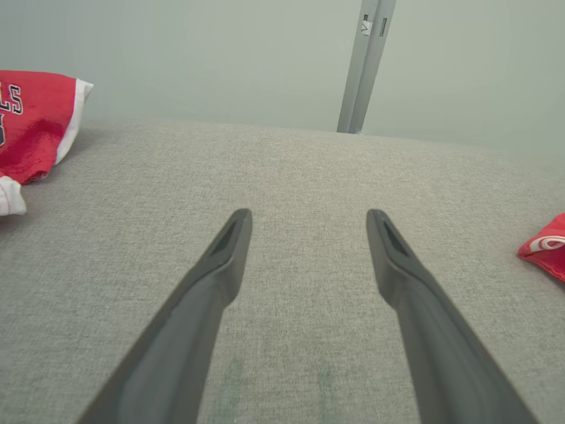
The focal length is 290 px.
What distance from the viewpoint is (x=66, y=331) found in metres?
0.162

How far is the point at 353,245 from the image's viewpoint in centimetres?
22.2

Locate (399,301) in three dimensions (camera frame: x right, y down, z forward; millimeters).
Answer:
(33, 25, 80)

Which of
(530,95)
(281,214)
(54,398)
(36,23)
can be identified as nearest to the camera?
(54,398)

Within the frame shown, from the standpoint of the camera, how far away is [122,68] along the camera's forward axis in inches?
24.63

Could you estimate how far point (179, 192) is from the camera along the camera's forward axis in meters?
0.255

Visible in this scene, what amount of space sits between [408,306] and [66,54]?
810 mm

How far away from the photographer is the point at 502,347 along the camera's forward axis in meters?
0.169

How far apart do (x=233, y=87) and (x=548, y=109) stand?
32.96 inches

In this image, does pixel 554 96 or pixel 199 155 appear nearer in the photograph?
pixel 199 155

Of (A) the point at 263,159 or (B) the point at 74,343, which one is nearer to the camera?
(B) the point at 74,343

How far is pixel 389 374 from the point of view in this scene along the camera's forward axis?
0.155m

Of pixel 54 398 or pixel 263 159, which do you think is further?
pixel 263 159

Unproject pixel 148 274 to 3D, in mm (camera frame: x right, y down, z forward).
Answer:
(-87, 41, 191)

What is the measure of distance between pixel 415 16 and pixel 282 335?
70.3 cm

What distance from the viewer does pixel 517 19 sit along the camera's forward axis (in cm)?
57.5

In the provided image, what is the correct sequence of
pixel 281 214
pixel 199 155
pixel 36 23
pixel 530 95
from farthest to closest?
pixel 530 95, pixel 36 23, pixel 199 155, pixel 281 214

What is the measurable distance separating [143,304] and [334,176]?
0.204 m

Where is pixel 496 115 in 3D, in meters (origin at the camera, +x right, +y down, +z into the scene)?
(0.573, -0.260, 0.713)

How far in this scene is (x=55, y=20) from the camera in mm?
564

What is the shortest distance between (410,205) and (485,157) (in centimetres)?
22.4

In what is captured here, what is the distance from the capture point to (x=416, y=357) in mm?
67

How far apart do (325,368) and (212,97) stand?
0.649 meters
